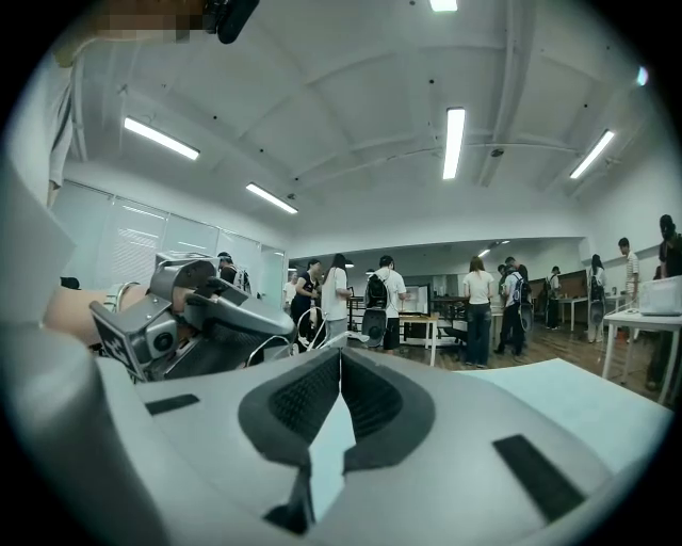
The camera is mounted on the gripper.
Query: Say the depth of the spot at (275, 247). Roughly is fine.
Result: 446 centimetres
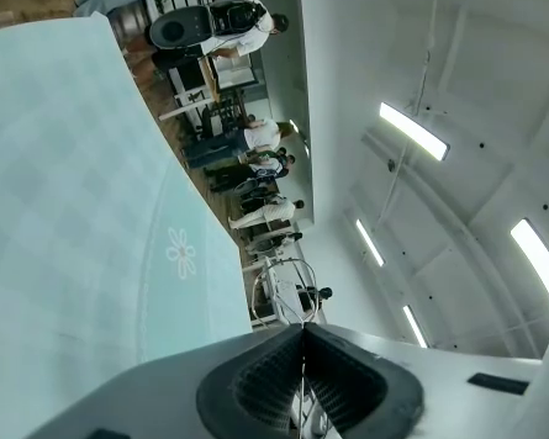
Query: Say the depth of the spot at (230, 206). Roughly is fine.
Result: 384 centimetres
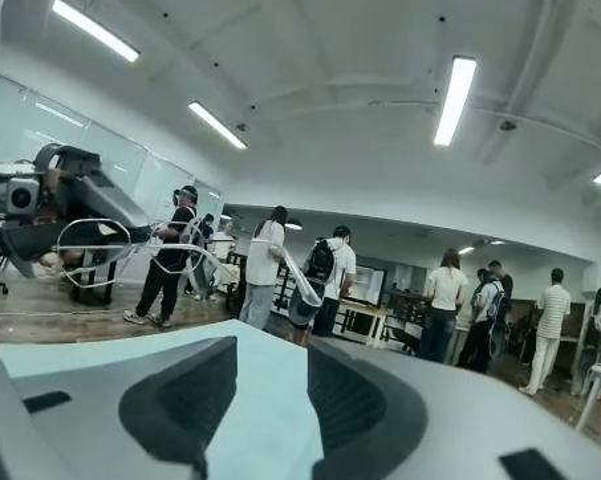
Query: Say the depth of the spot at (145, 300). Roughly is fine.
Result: 184 centimetres
